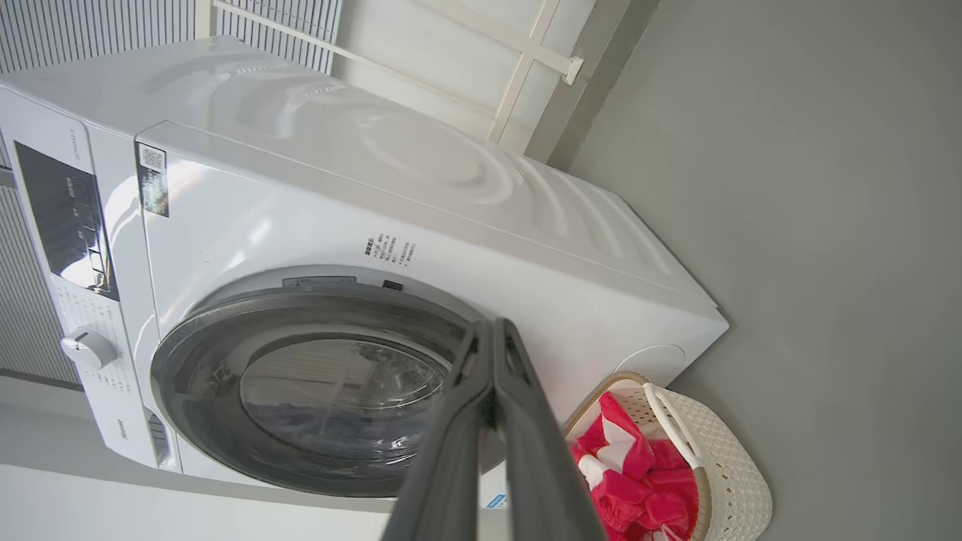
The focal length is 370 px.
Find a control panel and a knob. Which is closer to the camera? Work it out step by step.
Control panel: pixel (64, 217), depth ≈ 33.8 cm
Knob: pixel (89, 349), depth ≈ 40.8 cm
Depths: 33.8 < 40.8
Answer: control panel
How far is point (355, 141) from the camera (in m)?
0.47
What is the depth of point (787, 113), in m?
0.50
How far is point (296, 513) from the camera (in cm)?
169.3
